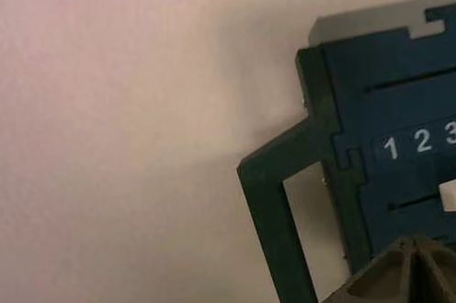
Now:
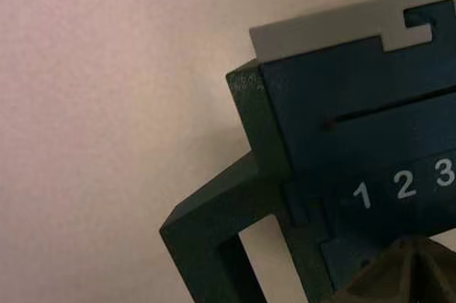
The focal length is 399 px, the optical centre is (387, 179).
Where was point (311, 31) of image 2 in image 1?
[359, 21]
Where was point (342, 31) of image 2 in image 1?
[381, 22]
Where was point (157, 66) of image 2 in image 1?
[215, 64]
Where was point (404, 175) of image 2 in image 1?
[422, 133]
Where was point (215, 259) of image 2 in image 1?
[277, 195]
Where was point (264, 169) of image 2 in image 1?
[319, 123]
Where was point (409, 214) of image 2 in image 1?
[425, 166]
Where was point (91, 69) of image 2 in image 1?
[162, 65]
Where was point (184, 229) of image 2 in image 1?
[254, 168]
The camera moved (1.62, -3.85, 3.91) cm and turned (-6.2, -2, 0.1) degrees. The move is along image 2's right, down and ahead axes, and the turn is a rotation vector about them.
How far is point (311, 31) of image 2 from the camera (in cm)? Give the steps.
Same point in image 1: (359, 21)
Lens distortion: small
With the camera's turn undone = (359, 21) rotated by (6.2, 2, -0.1) degrees = (372, -31)
Disparity in y = -31 - 31 = -62 px
Pixels from centre = -31 - 179 = -210 px
Depth = (focal length * move down - pixels from centre * move ahead) / disparity = (399 * (-3.85) - (-210) * 3.91) / (-62) = (-1536.15 - (-821.1)) / (-62) = -715.05 / (-62) = 11.5 cm
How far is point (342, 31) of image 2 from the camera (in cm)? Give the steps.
Same point in image 1: (381, 22)
Lens distortion: small
With the camera's turn undone = (381, 22) rotated by (6.2, 2, -0.1) degrees = (395, -30)
Disparity in y = -30 - 31 = -61 px
Pixels from centre = -30 - 179 = -209 px
Depth = (focal length * move down - pixels from centre * move ahead) / disparity = (399 * (-3.85) - (-209) * 3.91) / (-61) = (-1536.15 - (-817.19)) / (-61) = -718.96 / (-61) = 11.8 cm
